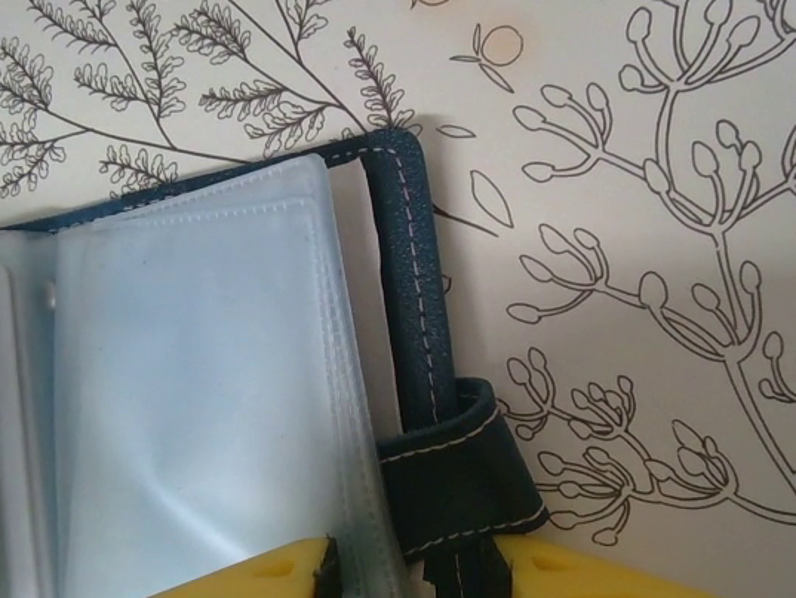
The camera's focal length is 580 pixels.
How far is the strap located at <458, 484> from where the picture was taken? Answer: About 0.087 m
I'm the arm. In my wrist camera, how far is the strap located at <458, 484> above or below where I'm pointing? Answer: Up by 0.016 m
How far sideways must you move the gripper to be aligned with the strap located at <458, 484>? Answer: Right by 0.007 m
